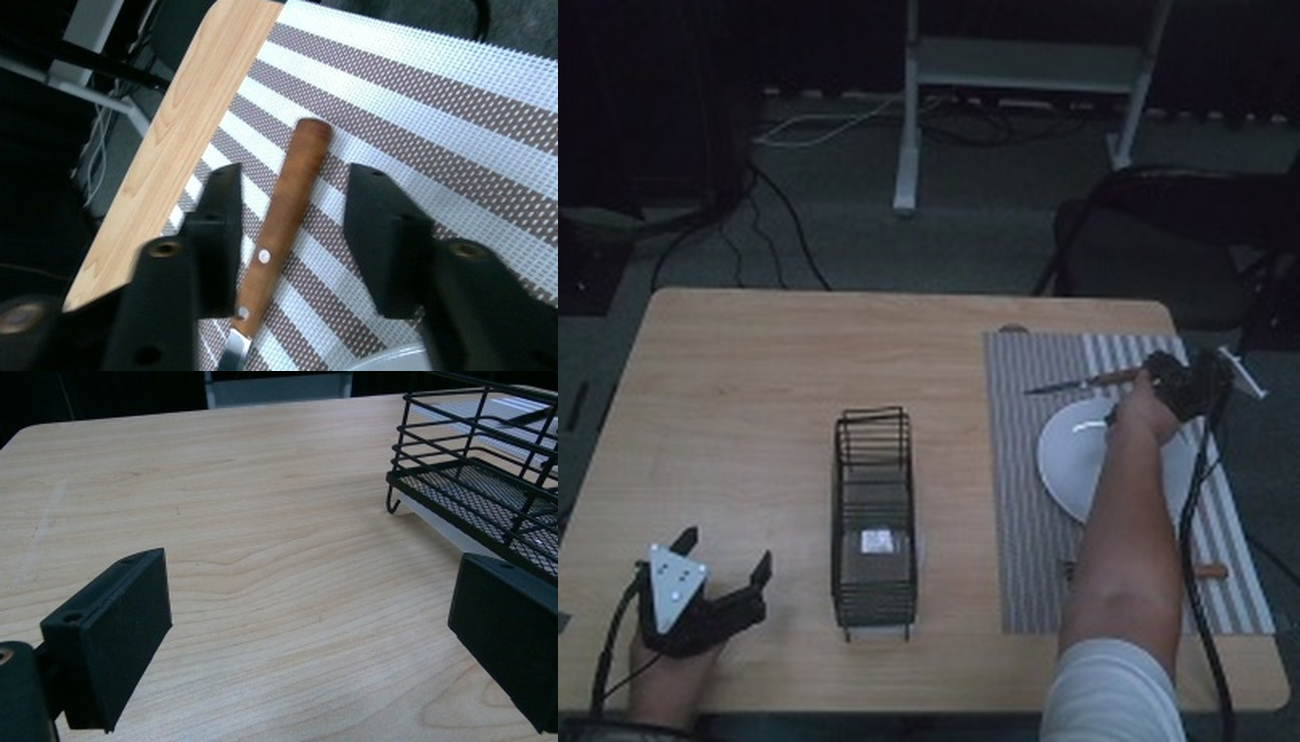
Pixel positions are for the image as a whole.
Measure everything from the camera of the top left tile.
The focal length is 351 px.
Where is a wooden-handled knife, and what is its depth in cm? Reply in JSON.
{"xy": [282, 218], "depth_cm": 15.2}
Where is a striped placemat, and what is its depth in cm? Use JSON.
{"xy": [481, 130], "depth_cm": 11.4}
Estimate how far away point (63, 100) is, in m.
1.774
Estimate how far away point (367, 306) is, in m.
0.127
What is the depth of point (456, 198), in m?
0.116
